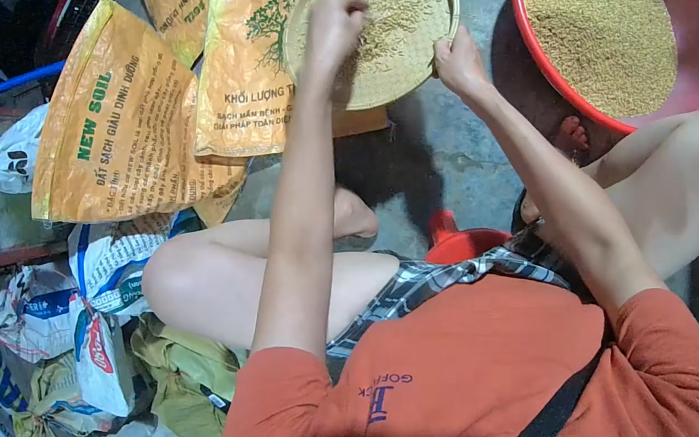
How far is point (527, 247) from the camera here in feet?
1.25

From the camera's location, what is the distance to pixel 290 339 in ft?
0.87

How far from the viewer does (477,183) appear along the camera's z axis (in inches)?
24.09

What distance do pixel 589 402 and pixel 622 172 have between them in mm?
273

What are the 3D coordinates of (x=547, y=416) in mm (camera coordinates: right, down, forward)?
(119, 131, 164)

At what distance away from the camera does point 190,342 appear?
0.79 metres

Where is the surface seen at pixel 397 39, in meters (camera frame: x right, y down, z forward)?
(0.057, -0.242, 0.414)

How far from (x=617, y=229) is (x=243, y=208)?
0.73m

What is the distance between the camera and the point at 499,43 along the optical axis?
0.56m

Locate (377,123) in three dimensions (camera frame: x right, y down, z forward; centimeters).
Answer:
(5.0, -18.0, 63.5)

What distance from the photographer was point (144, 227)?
65.9 centimetres

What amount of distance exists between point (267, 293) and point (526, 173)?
0.29 m

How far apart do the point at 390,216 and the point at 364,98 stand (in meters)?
0.28

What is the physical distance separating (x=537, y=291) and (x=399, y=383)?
0.18m

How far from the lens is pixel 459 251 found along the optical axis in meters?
0.50

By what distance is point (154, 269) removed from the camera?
1.061 ft

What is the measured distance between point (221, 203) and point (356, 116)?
36.0 centimetres

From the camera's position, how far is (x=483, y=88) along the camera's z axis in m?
0.33
